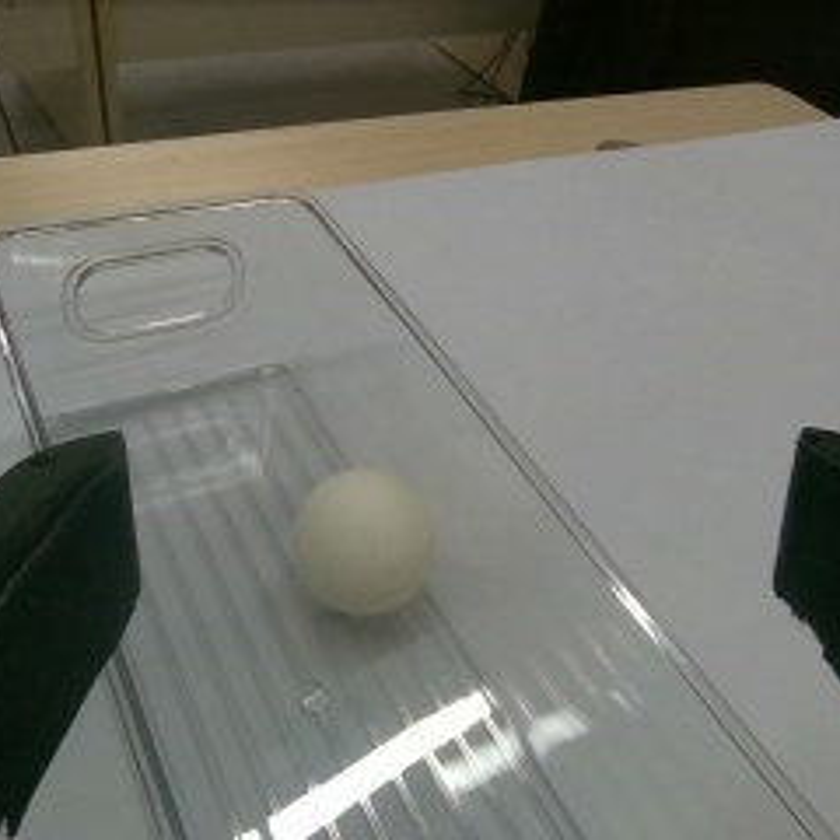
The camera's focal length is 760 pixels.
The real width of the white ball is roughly 37 millimetres.
